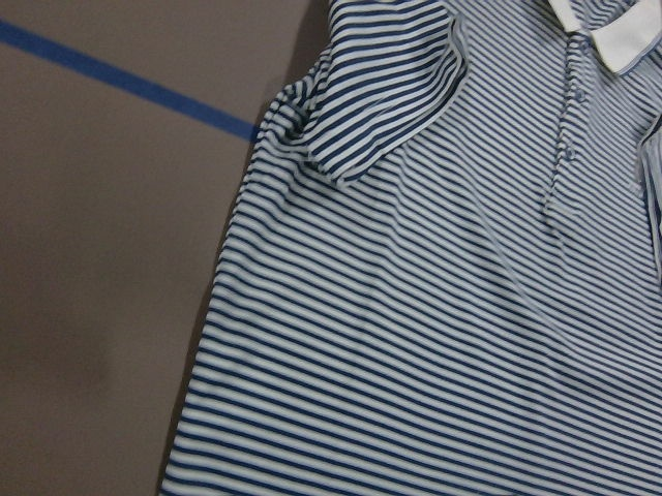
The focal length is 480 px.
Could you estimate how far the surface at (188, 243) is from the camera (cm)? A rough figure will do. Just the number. 22
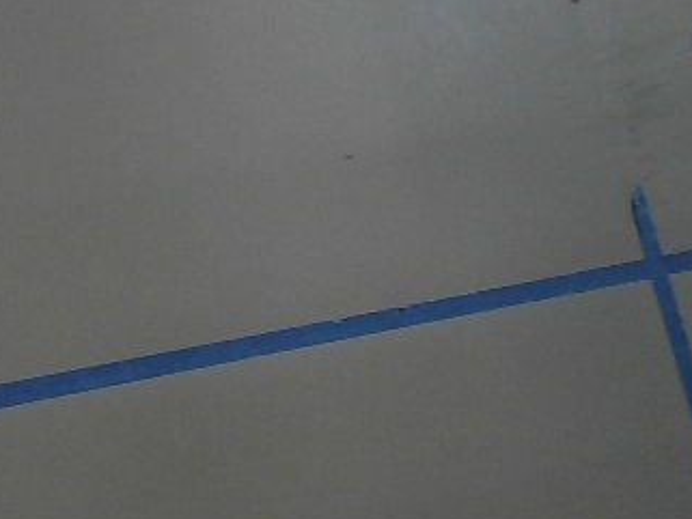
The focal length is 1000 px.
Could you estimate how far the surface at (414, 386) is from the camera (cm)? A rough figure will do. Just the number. 46
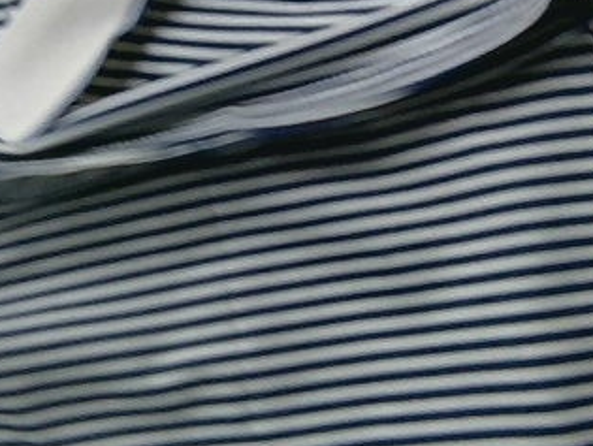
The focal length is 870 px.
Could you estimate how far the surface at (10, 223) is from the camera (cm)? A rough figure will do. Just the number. 30
